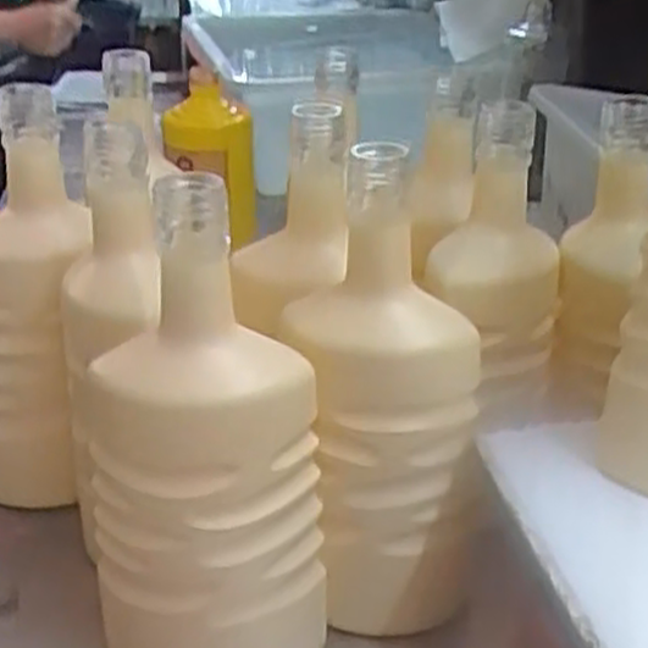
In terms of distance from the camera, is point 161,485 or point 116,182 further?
point 116,182

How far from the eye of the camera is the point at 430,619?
52.4 centimetres

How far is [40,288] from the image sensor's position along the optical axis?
544 millimetres

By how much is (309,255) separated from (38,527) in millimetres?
249

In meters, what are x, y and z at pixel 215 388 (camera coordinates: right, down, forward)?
(-0.046, 0.027, 0.415)

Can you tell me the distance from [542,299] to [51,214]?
0.915 ft

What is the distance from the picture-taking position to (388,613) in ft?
1.695

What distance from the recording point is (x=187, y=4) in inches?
54.44

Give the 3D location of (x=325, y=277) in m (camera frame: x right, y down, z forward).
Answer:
(0.001, -0.025, 0.523)

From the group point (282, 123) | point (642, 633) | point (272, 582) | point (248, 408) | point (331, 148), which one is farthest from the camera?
point (282, 123)

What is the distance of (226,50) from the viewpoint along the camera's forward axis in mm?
1304

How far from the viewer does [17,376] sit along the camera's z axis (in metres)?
0.571

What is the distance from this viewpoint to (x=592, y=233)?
57.5cm

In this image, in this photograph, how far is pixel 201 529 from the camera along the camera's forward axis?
430 mm

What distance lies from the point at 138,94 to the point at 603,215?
0.298 metres

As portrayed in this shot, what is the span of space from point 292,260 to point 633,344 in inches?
7.42

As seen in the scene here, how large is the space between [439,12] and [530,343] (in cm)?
67.7

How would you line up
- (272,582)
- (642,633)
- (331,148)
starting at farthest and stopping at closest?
(331,148) → (272,582) → (642,633)

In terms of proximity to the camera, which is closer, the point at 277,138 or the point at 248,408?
the point at 248,408

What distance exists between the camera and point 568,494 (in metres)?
0.444

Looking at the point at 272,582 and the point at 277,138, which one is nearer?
the point at 272,582

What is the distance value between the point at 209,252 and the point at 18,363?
0.681 ft

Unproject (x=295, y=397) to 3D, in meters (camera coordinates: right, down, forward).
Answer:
(-0.012, 0.032, 0.430)
